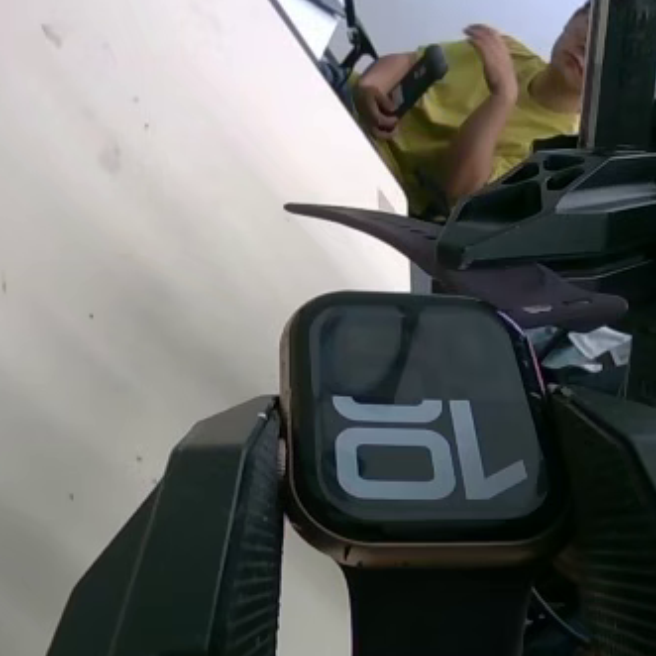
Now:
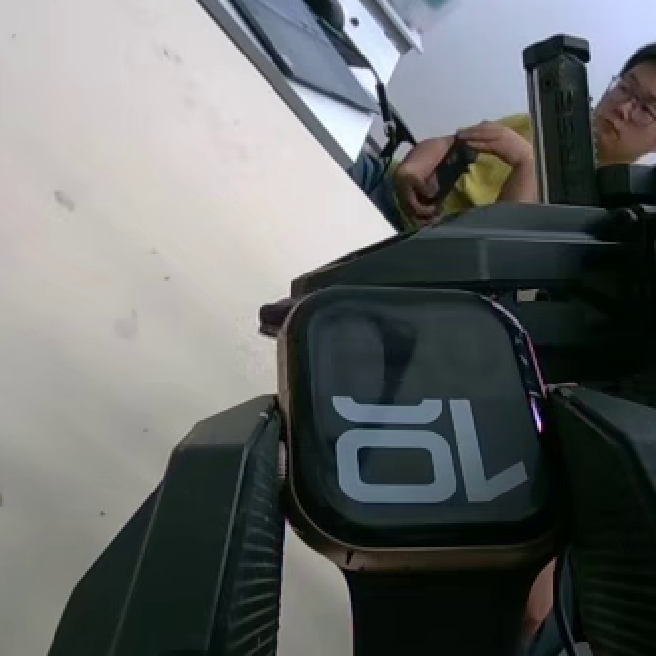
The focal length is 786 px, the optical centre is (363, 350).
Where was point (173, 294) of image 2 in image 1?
[152, 142]
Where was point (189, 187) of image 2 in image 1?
[165, 46]
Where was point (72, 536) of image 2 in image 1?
[62, 337]
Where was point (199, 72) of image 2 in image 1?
out of view
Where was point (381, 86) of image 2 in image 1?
out of view
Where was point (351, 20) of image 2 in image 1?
out of view
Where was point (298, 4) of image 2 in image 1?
out of view
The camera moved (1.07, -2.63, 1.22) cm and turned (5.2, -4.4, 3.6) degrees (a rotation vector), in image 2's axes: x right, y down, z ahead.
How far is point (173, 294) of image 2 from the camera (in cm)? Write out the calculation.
In image 1: (152, 142)
Lens distortion: small
Without the rotation = (152, 142) rotated by (-5.2, 4.4, -3.6) degrees = (209, 231)
Disparity in y = 231 − 294 = -63 px
Pixels from centre = 231 − 350 = -119 px
Depth = (focal length × move down − pixels from centre × move ahead) ÷ disparity = (786 × (-2.63) − (-119) × 1.22) ÷ (-63) = (-2067.18 − (-145.18)) ÷ (-63) = -1922 ÷ (-63) = 30.5 cm
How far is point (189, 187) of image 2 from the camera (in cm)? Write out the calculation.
In image 1: (165, 46)
Lens distortion: small
Without the rotation = (165, 46) rotated by (-5.2, 4.4, -3.6) degrees = (217, 140)
Disparity in y = 140 − 187 = -47 px
Pixels from centre = 140 − 350 = -210 px
Depth = (focal length × move down − pixels from centre × move ahead) ÷ disparity = (786 × (-2.63) − (-210) × 1.22) ÷ (-47) = (-2067.18 − (-256.2)) ÷ (-47) = -1810.98 ÷ (-47) = 38.5 cm
